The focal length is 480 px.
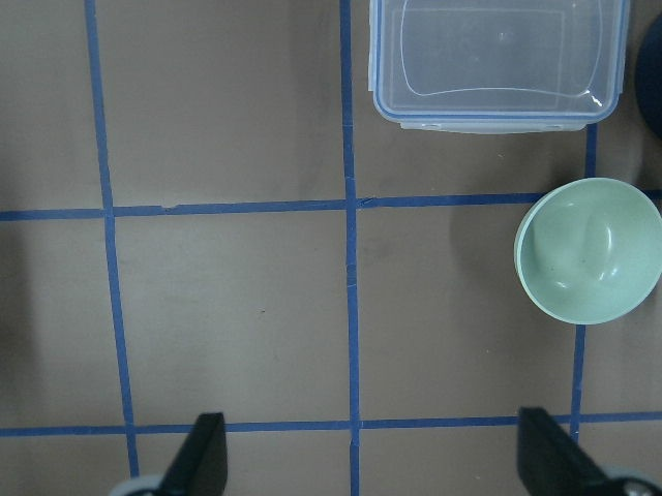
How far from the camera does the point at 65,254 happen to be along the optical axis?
0.495 metres

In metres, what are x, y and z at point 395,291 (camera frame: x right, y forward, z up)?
(0.065, 0.499, -0.046)

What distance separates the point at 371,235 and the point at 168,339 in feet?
0.792

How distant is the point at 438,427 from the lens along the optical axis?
52.2cm

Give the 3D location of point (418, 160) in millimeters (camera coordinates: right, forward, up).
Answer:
(84, 477, 87)

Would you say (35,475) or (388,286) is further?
(35,475)

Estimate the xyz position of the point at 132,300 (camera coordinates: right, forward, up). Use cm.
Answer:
(-20.9, 50.2, -5.5)

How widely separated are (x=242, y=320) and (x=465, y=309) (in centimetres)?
23.4

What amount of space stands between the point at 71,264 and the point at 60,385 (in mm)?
137

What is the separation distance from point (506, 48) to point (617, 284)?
0.252 metres

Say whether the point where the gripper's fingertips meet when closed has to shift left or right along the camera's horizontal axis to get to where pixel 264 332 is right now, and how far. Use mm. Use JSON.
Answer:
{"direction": "left", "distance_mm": 84}

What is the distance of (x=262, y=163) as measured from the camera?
1.571 ft

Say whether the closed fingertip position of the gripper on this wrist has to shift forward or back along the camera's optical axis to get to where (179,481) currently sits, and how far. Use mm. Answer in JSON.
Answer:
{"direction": "back", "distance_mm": 50}

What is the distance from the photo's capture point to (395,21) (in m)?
0.385

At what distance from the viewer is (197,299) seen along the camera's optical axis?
1.645 ft

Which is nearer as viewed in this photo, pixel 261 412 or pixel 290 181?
pixel 290 181

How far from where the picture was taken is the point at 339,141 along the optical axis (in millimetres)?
475

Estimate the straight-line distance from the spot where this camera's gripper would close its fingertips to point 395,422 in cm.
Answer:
38.9

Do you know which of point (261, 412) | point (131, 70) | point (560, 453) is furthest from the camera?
point (261, 412)

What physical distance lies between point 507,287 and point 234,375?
0.990 feet

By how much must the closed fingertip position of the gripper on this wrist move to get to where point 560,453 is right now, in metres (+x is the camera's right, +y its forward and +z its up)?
(0.044, -0.042, 0.007)

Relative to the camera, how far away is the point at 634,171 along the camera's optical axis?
478mm

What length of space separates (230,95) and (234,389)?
0.305 metres

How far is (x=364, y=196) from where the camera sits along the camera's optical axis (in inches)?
19.04

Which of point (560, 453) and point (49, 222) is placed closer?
point (560, 453)

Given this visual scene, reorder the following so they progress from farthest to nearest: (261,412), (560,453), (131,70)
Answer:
(261,412)
(131,70)
(560,453)

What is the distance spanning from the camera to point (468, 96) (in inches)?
15.67
